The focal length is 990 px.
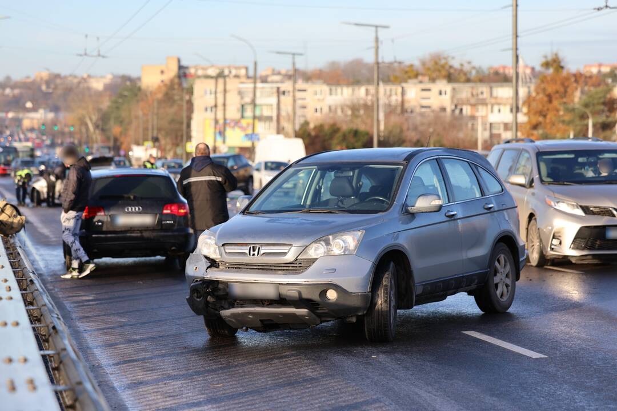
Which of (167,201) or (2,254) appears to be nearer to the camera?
(2,254)

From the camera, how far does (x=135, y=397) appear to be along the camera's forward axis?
6.48 meters

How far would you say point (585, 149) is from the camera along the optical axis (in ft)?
48.0

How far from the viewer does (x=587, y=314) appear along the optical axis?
32.4 ft

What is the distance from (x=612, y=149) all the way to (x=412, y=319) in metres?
6.46

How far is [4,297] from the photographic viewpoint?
20.7ft

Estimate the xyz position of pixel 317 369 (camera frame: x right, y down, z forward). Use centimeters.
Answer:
(7, 120, 725)

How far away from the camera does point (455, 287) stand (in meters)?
9.22

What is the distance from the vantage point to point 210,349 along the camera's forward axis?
820 centimetres

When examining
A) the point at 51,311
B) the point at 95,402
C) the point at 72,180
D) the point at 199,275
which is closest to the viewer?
the point at 95,402

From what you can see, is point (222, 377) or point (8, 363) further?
point (222, 377)

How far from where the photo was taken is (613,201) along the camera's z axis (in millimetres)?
13383

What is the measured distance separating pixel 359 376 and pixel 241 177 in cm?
3642

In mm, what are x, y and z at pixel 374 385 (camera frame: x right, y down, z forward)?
(442, 1207, 6660)

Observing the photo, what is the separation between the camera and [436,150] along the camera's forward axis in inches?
380

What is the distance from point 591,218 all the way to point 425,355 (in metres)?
6.40

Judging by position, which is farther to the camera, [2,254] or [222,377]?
[2,254]

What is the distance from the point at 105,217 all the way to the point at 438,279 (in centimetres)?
650

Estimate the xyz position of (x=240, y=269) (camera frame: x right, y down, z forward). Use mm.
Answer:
(-551, 519, 8031)

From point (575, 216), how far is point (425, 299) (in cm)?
541

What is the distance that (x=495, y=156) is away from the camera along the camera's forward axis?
1691 centimetres

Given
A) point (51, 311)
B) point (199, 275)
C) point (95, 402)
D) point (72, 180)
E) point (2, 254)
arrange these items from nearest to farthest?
1. point (95, 402)
2. point (51, 311)
3. point (199, 275)
4. point (2, 254)
5. point (72, 180)

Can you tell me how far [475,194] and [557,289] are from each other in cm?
254
